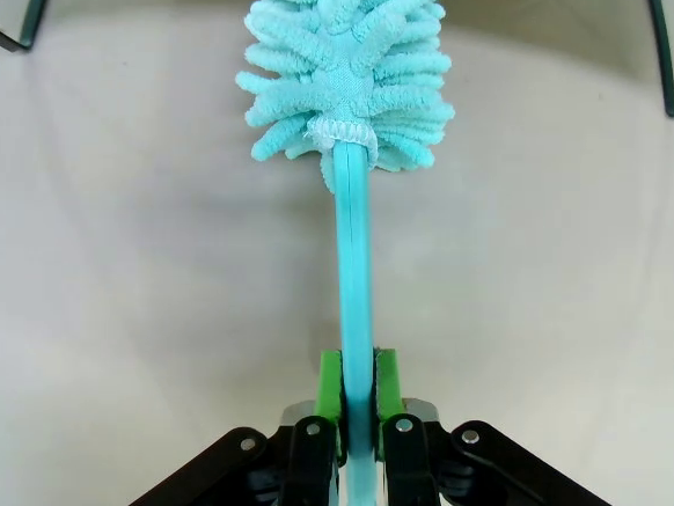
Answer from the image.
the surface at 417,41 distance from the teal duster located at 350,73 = 2.8 cm
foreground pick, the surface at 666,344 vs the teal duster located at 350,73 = the teal duster located at 350,73
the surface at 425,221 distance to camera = 19.6 cm
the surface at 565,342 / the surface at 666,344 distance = 9.7 cm
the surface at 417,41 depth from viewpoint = 13.0 cm
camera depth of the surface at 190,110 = 18.1 cm
